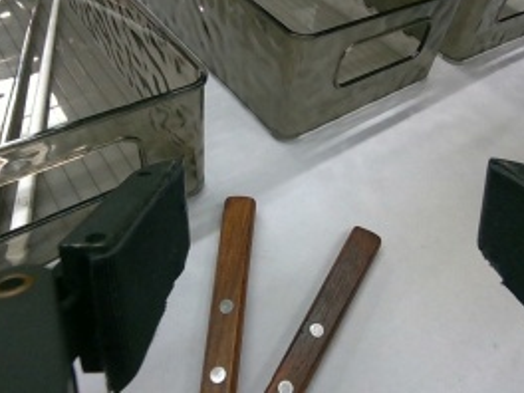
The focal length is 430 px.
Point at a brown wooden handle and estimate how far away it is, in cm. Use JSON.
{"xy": [221, 362], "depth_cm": 16.9}
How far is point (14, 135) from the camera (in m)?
0.24
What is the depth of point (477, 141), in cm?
29.7
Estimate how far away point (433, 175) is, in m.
0.27
